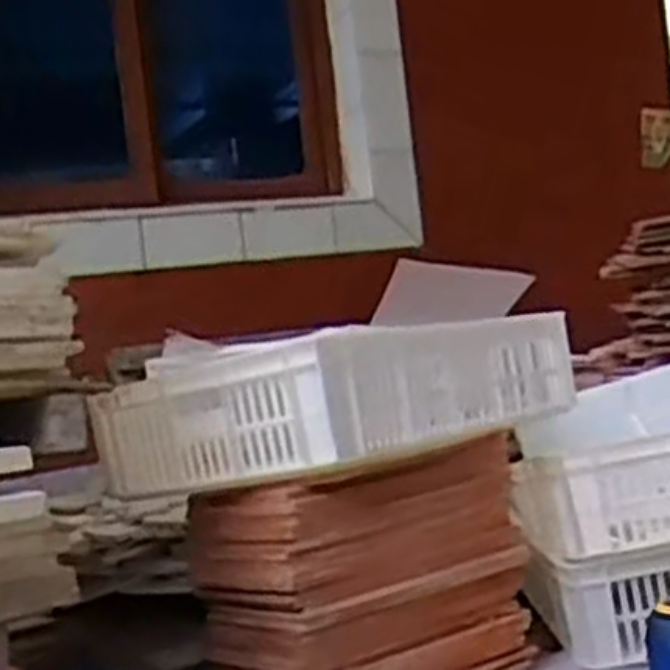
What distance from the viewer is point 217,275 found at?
2.485 metres

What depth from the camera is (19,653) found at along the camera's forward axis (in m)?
1.647

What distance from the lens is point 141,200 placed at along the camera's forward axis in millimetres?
2490

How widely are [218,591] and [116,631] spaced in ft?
1.179

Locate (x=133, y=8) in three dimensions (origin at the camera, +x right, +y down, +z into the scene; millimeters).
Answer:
(-452, -728, 2472)

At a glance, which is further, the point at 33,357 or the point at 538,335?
the point at 538,335

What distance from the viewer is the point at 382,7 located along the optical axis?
275.3cm

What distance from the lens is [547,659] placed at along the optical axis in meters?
1.284

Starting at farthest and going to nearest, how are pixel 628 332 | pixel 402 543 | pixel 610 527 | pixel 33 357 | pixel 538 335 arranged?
pixel 628 332 > pixel 538 335 > pixel 610 527 > pixel 402 543 > pixel 33 357

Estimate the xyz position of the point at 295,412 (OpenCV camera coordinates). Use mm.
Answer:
(-40, 77, 1079)

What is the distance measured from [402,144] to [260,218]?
547mm

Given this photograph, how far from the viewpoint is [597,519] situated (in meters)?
1.309

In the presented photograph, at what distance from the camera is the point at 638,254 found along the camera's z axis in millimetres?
2553

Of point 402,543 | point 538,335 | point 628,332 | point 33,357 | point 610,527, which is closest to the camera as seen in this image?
point 33,357

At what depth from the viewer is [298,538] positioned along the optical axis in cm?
109.0

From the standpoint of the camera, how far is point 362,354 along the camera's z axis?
1067 mm

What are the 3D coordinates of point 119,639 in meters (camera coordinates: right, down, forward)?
(-0.300, 0.423, 1.485)

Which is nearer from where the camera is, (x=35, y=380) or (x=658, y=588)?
(x=35, y=380)

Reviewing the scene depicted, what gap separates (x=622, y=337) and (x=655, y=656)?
193.6 cm

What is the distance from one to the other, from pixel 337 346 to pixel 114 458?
0.349m

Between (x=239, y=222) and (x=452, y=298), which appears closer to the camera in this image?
(x=452, y=298)

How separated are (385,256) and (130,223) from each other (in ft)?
2.113

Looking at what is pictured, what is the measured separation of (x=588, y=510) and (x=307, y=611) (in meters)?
0.402
